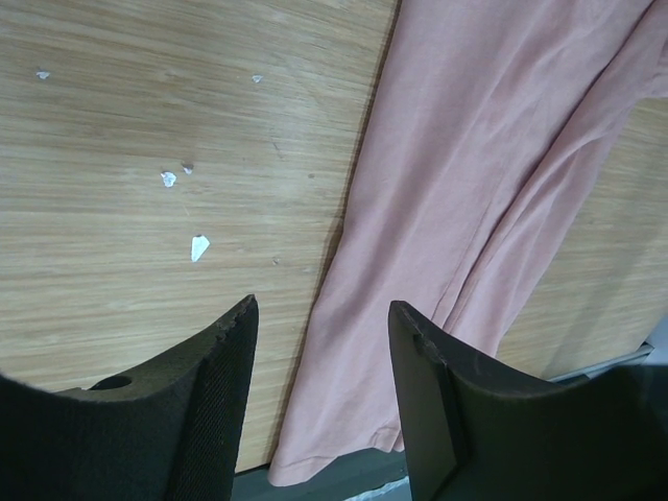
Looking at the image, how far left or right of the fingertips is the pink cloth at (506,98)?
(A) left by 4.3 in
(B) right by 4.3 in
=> (B)
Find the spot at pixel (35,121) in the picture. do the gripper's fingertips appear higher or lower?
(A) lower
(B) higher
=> (A)
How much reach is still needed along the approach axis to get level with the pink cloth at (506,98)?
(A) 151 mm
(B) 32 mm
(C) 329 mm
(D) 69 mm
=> (A)
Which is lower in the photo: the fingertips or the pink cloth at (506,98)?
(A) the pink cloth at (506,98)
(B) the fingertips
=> (B)
